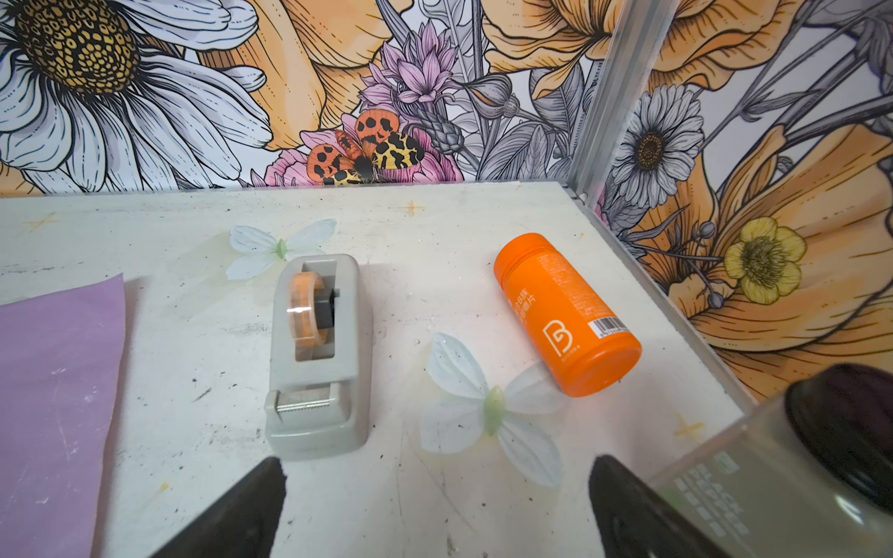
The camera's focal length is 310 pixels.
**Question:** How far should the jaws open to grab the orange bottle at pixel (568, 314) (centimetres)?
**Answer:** approx. 5.0 cm

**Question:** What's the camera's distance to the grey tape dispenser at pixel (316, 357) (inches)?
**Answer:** approx. 7.3 in

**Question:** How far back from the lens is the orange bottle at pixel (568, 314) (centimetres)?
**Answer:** approx. 19.3 cm

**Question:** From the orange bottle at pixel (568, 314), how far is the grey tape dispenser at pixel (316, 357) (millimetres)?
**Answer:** approx. 154 mm

